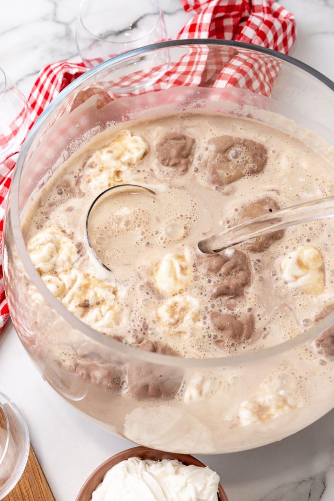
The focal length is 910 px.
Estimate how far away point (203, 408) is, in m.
0.635
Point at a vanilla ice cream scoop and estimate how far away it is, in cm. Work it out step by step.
Position in the image: (113, 162)
Endpoints: (82, 188), (142, 138)
Size in the image = sqrt((142 - 82)**2 + (188 - 138)**2) = 78 px
Physical size ~ 6.3 cm
Depth = focal length * physical size / size in the image = 910 * 6.3 / 78 = 73.5 cm
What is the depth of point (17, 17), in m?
0.870
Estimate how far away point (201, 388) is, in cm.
62.7
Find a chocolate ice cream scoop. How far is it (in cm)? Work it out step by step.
Position in the image: (233, 158)
Endpoints: (207, 166), (266, 151)
Size in the image = sqrt((266 - 207)**2 + (166 - 151)**2) = 61 px
Physical size ~ 5.0 cm
Depth = focal length * physical size / size in the image = 910 * 5.0 / 61 = 74.6 cm
